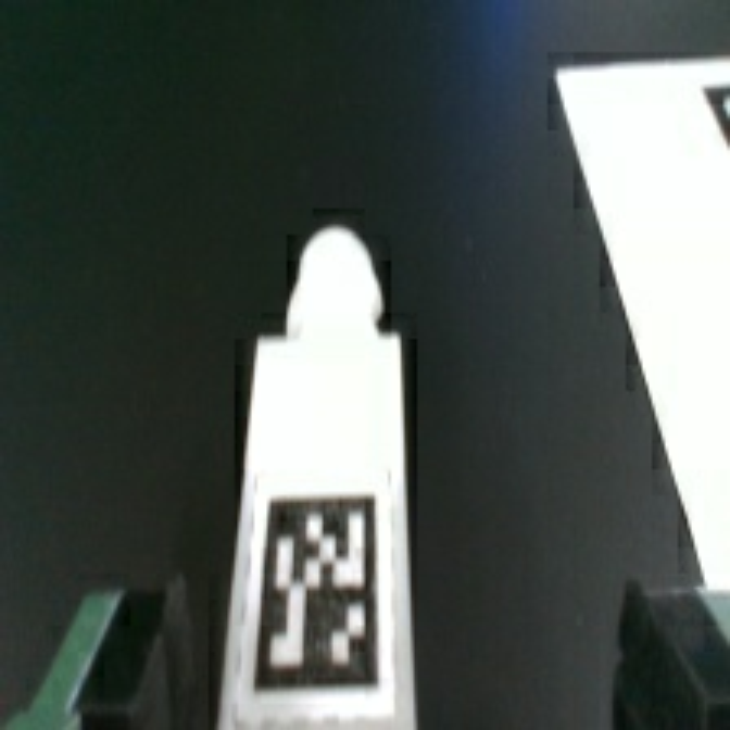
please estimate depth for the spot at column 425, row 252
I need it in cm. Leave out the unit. 16.5
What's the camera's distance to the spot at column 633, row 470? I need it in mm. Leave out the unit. 132
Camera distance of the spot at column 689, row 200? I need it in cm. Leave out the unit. 17.1
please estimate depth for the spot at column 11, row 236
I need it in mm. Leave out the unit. 172
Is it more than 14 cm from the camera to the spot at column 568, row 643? No.
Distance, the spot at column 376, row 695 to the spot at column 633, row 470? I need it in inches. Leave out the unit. 3.3
